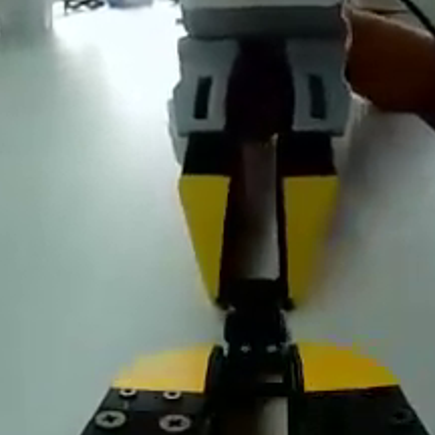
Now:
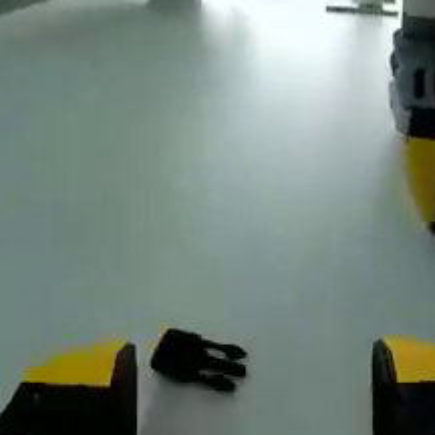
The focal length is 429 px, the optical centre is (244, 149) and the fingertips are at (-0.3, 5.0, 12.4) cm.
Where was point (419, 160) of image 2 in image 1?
[196, 204]
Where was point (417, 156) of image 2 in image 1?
[194, 199]
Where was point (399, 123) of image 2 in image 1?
[178, 155]
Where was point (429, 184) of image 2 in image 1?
[210, 238]
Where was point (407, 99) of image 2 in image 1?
[185, 122]
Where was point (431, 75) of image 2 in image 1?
[220, 85]
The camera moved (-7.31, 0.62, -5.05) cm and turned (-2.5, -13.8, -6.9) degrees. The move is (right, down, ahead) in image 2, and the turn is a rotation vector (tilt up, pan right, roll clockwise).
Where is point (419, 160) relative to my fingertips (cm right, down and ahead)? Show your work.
Same point in image 1: (196, 204)
Lens distortion: too large to triangulate
Depth ≈ 21.9 cm
Right of the camera ≈ 9.5 cm
Down from the camera ≈ 0.6 cm
Offset = (right, down, depth) − fingertips = (9.5, 0.6, 21.9) − (-0.3, 5.0, 12.4) = (9.8, -4.4, 9.5) cm
Between the fingers? no
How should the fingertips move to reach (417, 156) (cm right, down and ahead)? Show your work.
Same point in image 1: (194, 199)
Lens distortion: too large to triangulate
Depth ≈ 22.1 cm
Right of the camera ≈ 9.5 cm
Down from the camera ≈ 0.4 cm
Offset = (right, down, depth) − fingertips = (9.5, 0.4, 22.1) − (-0.3, 5.0, 12.4) = (9.8, -4.6, 9.7) cm
Between the fingers? no
